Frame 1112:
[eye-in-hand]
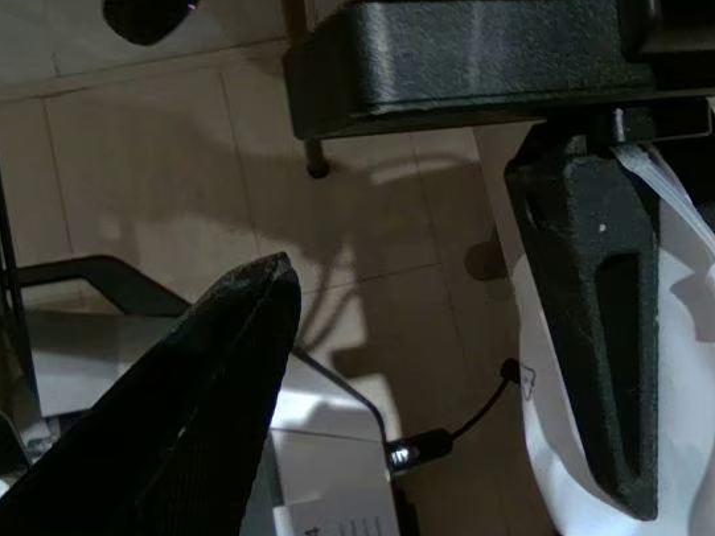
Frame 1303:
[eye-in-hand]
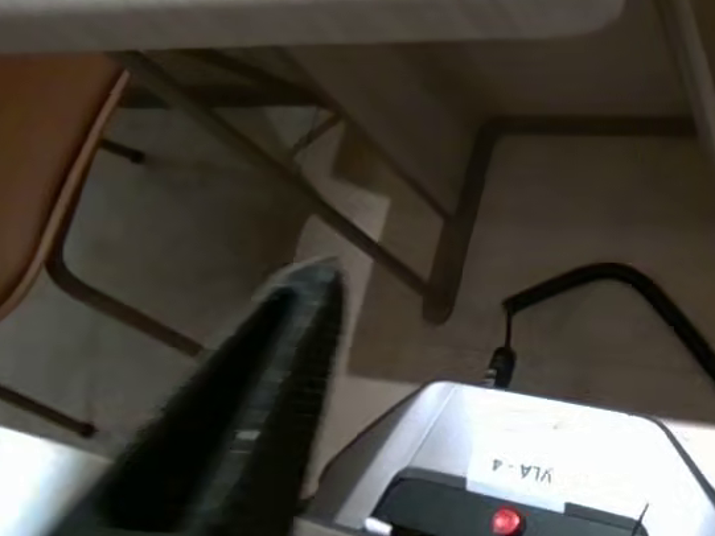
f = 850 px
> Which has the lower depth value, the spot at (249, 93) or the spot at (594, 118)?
The spot at (594, 118).
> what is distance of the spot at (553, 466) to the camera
77.0 centimetres.
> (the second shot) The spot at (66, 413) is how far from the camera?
153.6 centimetres.
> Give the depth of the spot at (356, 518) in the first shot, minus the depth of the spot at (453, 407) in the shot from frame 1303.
-11.4 centimetres.
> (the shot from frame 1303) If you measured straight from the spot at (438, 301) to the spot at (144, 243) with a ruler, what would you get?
61.1 centimetres.
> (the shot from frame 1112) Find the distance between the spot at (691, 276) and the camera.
13.1 centimetres.
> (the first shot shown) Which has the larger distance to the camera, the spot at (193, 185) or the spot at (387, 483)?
The spot at (193, 185).
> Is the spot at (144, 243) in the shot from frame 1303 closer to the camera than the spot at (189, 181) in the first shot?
No.
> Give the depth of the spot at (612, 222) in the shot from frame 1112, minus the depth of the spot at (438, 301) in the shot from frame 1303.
-107.6 centimetres.
